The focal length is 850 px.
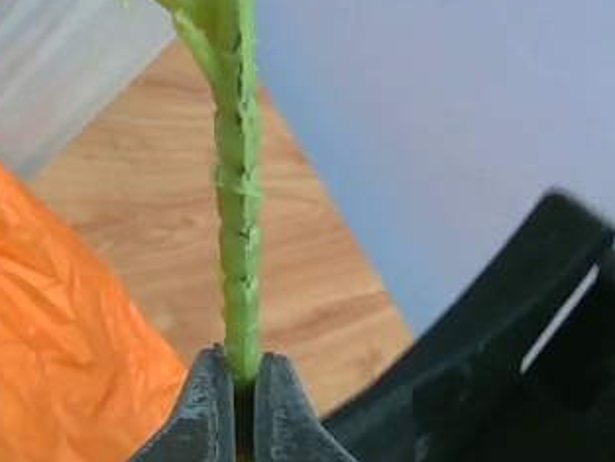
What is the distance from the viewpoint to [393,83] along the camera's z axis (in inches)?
36.82

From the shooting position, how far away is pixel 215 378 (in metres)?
0.12

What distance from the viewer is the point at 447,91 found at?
910mm

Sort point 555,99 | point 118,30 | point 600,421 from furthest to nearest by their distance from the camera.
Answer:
1. point 555,99
2. point 118,30
3. point 600,421

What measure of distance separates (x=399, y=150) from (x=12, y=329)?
0.58m

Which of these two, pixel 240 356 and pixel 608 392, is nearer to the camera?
pixel 240 356

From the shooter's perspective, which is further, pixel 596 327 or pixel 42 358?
pixel 42 358

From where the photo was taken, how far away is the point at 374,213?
3.143ft

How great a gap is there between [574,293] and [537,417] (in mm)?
37

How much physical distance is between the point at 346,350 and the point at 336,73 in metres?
0.35

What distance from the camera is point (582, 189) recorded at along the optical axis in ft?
2.80

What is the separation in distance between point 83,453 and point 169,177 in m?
0.29

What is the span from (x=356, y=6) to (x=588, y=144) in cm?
29.1

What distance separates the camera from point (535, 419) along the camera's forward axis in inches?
9.47

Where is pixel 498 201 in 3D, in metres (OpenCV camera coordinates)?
(0.194, -0.029, 0.892)

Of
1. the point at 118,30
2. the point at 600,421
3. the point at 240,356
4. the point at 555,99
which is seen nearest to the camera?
the point at 240,356

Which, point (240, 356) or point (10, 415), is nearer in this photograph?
point (240, 356)

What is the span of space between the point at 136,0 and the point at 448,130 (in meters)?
0.55

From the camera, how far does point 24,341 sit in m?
0.44

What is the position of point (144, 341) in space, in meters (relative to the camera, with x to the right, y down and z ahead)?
(-0.100, 0.067, 0.512)

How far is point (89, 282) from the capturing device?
1.582 ft

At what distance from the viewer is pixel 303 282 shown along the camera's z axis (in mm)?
769

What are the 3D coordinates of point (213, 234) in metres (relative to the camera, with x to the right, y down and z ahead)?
(-0.079, 0.004, 0.701)
